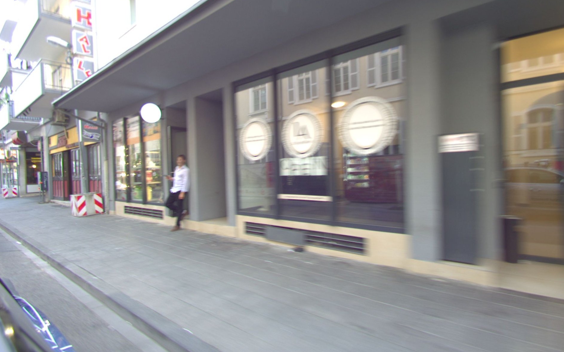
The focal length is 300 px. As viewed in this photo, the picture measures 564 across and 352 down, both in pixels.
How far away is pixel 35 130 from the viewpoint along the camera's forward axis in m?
18.2

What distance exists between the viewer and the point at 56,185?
16272mm

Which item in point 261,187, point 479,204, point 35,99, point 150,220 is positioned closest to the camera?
point 479,204

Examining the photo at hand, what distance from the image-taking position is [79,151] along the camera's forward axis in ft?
43.5

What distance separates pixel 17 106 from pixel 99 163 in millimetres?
6374

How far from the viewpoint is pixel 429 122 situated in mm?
3672

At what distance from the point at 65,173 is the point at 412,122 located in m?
17.1

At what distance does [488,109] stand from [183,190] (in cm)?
604

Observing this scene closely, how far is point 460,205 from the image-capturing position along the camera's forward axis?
3596mm

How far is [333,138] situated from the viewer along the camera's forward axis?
180 inches

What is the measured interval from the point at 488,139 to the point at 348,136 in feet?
5.67

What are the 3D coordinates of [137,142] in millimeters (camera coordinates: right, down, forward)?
(-4421, -982, 9001)

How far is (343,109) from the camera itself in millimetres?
11584

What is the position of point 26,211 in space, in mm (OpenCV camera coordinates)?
(-11901, 1609, 13704)

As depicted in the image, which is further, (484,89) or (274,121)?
(274,121)

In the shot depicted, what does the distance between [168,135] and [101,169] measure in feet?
18.6

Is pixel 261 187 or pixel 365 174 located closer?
pixel 365 174

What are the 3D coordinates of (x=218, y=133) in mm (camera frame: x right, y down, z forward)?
(-1602, -1038, 7395)

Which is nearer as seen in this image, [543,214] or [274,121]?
[543,214]

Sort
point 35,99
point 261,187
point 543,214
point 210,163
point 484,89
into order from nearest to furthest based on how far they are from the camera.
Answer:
point 484,89, point 543,214, point 261,187, point 210,163, point 35,99

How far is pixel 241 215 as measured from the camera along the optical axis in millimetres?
6005

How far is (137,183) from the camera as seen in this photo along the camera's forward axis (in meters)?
10.8

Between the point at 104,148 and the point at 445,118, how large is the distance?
10.7 meters
